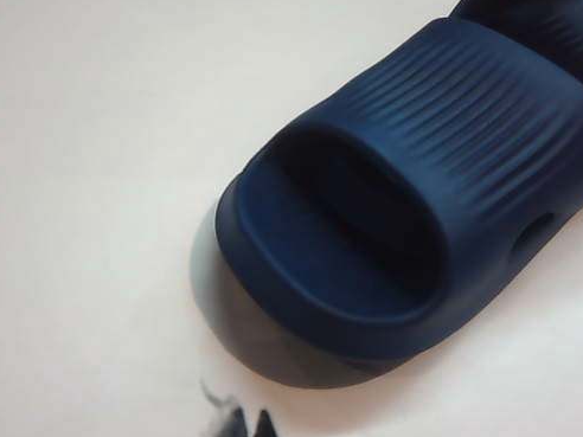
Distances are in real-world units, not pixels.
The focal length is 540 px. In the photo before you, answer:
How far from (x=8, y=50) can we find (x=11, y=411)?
0.645ft

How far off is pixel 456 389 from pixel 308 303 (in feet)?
0.23

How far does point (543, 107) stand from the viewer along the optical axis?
20.1cm

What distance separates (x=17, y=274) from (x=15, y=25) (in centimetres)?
16.9

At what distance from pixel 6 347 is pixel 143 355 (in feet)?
0.14

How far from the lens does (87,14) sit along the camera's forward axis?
0.32 metres

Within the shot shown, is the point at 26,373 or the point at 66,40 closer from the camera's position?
the point at 26,373

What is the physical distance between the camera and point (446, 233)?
178 millimetres

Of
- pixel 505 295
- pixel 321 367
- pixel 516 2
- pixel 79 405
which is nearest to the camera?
pixel 79 405

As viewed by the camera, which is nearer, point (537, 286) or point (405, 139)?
point (405, 139)

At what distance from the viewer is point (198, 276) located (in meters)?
0.21

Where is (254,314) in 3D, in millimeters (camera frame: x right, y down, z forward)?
(-14, 36, 204)

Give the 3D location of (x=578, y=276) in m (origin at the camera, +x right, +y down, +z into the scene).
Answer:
(0.133, 0.027, 0.248)

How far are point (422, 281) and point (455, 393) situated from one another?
0.147 feet

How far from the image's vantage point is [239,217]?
0.19 meters

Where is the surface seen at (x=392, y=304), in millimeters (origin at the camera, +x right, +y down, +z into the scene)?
(34, 29, 181)

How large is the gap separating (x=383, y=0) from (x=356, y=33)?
0.205 feet

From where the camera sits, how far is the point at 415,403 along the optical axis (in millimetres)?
191

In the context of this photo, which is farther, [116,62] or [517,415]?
[116,62]

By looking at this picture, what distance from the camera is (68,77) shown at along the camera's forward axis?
276mm

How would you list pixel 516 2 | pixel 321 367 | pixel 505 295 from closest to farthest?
pixel 321 367
pixel 505 295
pixel 516 2

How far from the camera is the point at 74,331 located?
0.19 metres

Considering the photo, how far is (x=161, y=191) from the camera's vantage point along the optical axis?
0.24 m
